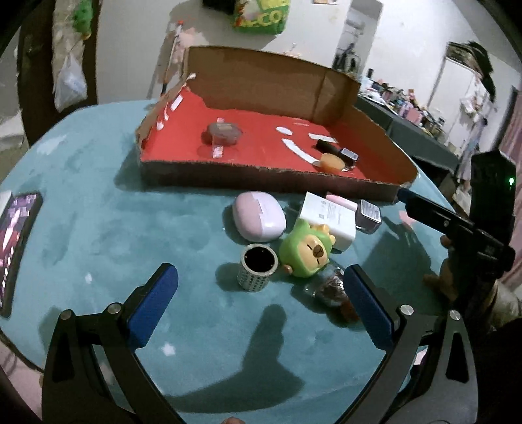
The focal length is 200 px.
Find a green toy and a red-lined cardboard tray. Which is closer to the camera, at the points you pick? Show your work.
Green toy: at (305, 250), depth ≈ 14.5 cm
Red-lined cardboard tray: at (260, 92), depth ≈ 36.7 cm
Compare the depths: 14.5 < 36.7
Closer: green toy
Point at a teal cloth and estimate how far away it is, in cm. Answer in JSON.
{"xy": [269, 355], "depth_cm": 11.0}
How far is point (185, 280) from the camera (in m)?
0.138
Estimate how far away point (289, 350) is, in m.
0.115
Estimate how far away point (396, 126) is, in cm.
88.5
